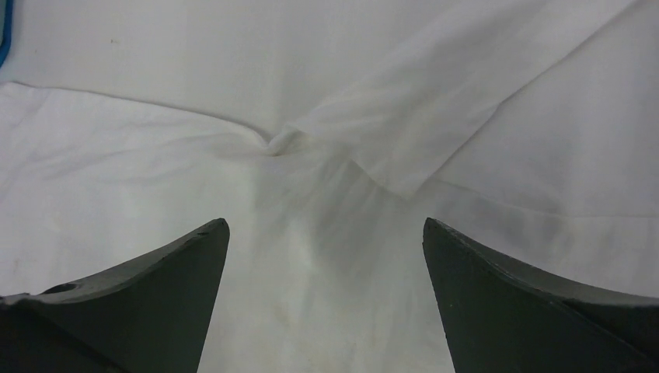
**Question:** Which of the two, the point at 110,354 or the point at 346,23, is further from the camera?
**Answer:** the point at 346,23

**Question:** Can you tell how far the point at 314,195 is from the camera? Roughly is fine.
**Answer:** ~186 millimeters

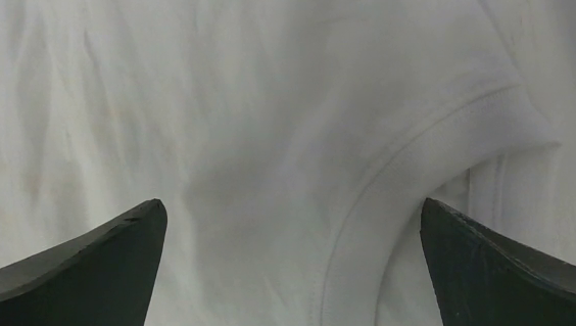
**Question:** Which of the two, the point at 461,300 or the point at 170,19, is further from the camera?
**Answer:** the point at 170,19

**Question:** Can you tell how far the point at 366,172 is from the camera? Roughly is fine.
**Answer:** ~156 millimeters

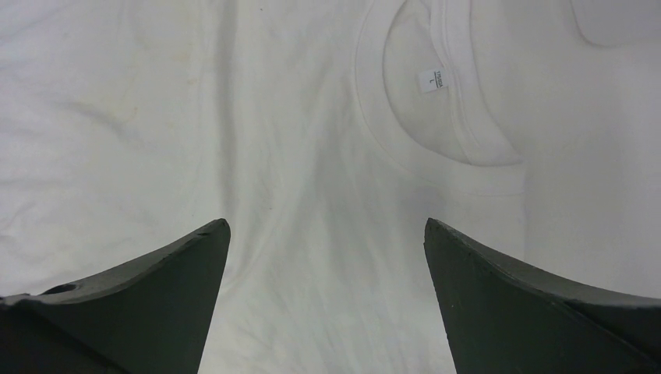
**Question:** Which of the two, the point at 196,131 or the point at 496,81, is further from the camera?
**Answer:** the point at 196,131

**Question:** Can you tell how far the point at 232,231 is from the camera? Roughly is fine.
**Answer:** ~243 millimeters

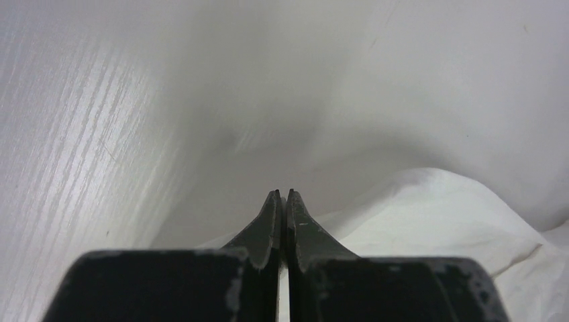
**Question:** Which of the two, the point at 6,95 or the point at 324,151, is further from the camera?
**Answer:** the point at 324,151

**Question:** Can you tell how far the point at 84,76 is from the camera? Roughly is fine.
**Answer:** ~149 millimeters

